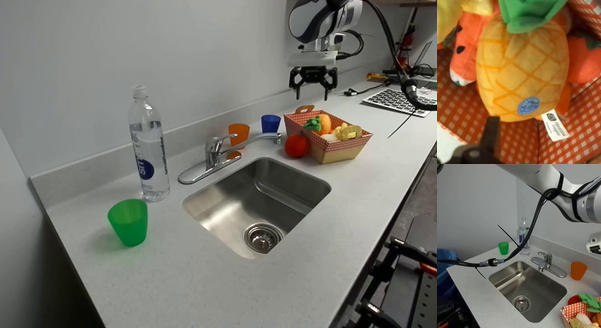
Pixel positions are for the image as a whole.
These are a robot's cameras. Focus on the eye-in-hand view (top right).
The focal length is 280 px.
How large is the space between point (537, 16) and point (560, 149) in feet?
0.562

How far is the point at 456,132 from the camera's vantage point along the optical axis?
0.902 feet

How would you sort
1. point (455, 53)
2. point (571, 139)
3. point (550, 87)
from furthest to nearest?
1. point (571, 139)
2. point (455, 53)
3. point (550, 87)

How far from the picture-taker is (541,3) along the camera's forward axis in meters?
0.179

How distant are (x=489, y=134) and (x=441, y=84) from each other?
176mm

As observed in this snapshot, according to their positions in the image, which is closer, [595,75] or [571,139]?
[595,75]

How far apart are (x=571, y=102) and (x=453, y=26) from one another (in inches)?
6.69

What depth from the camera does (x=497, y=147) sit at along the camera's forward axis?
0.136m

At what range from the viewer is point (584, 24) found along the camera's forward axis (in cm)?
27.1

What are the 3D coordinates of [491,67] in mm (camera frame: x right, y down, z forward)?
(-21, -11, 216)

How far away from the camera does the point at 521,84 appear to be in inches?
8.56

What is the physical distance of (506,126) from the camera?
326 millimetres

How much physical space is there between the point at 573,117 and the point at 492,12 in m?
0.150

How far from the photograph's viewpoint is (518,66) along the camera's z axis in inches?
8.39

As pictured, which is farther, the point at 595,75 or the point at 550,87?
the point at 595,75

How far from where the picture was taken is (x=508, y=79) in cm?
21.5

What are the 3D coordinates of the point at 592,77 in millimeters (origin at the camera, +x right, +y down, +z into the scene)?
(73, -4, 281)
